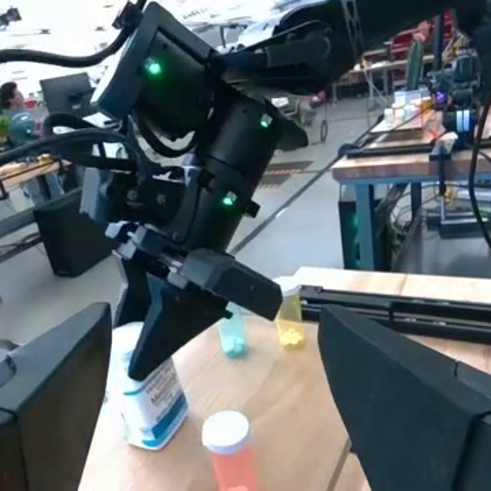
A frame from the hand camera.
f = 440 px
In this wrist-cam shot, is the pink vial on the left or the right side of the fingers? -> right
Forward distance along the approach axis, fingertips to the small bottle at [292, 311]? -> about 10.1 inches
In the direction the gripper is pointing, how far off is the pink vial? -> about 4.0 inches
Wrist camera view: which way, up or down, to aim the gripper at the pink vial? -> down
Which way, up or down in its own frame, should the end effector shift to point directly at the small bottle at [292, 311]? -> down
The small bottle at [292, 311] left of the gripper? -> nope
